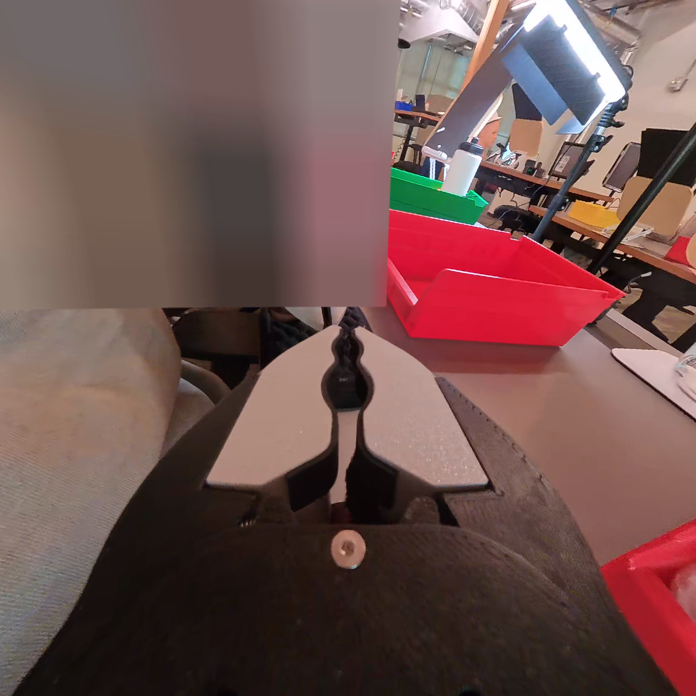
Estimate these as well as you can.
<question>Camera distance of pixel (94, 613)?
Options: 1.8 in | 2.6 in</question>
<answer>1.8 in</answer>
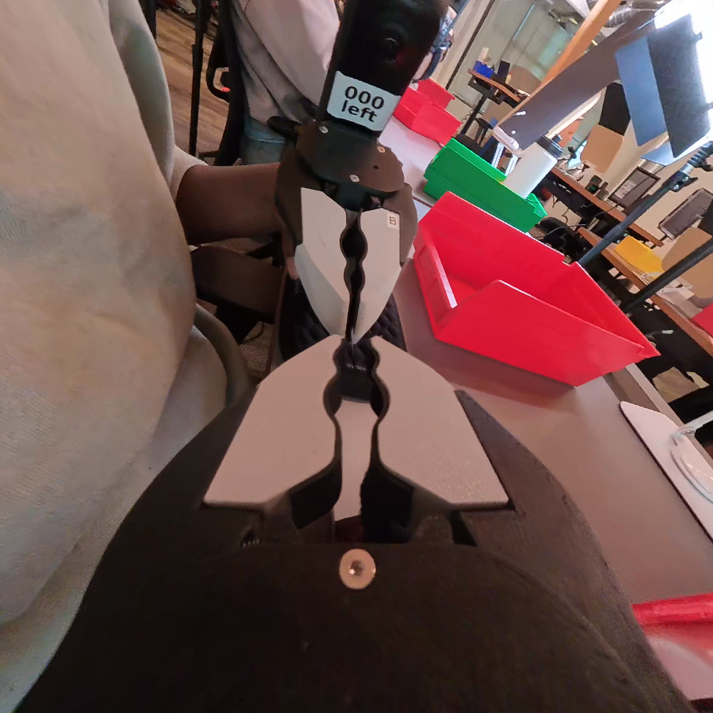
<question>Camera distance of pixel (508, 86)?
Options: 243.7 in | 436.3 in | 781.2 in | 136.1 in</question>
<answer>136.1 in</answer>
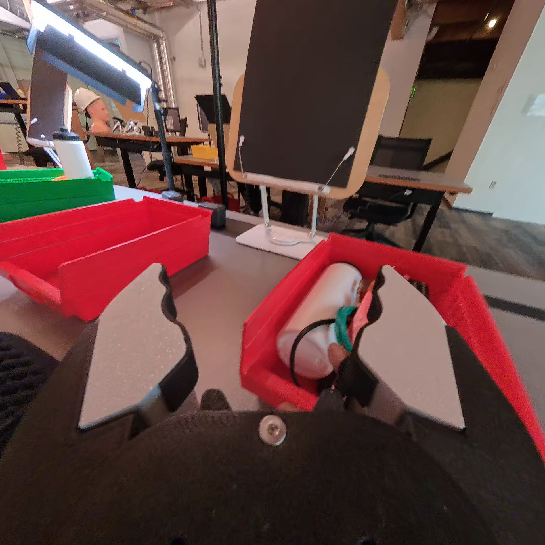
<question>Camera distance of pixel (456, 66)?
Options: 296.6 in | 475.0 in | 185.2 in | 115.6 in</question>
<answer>185.2 in</answer>
